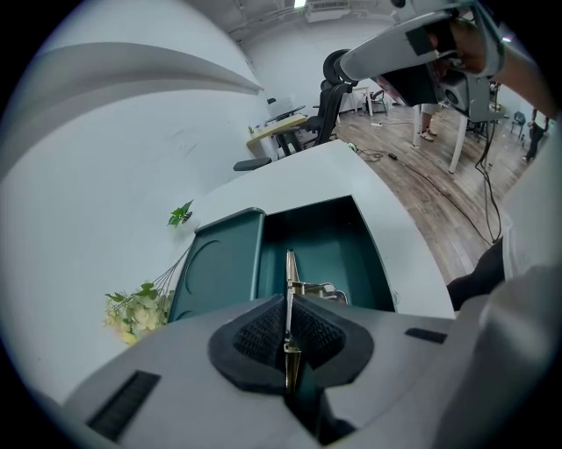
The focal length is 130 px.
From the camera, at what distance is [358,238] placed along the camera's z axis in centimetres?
15.8

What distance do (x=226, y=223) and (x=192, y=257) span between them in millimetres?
80

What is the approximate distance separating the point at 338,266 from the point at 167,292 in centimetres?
36.5

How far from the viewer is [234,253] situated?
155 mm

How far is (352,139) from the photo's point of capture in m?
1.851

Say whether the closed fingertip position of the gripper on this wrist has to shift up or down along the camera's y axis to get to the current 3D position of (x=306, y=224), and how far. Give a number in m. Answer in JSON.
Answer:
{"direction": "up", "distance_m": 0.056}

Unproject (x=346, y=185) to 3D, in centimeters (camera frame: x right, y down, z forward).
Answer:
(12.4, -8.2, 24.2)

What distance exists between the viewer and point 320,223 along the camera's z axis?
187mm

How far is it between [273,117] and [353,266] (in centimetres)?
261.9

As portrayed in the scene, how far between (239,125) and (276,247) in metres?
1.390

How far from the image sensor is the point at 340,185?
0.815ft

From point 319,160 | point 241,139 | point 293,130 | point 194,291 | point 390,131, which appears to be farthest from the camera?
point 390,131

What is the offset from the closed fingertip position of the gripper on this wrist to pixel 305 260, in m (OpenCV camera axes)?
(0.023, -0.006, 0.075)

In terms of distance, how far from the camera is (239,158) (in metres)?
0.952

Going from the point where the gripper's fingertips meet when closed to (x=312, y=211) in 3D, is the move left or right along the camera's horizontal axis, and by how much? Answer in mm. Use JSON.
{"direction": "right", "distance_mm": 30}

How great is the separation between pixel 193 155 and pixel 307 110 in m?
3.207

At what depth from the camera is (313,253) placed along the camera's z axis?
0.611ft

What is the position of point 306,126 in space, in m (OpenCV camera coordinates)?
(0.335, -1.500, 1.691)

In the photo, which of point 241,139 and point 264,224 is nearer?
point 264,224

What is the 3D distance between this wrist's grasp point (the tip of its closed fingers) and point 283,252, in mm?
97

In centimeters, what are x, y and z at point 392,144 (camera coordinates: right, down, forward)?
(160.0, -121.2, 142.2)

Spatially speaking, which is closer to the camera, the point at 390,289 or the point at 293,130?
the point at 390,289

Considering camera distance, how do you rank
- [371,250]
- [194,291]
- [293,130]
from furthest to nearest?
1. [293,130]
2. [194,291]
3. [371,250]

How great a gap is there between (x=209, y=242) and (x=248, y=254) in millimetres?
85

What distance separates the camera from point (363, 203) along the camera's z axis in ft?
0.662

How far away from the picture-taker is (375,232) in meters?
0.166
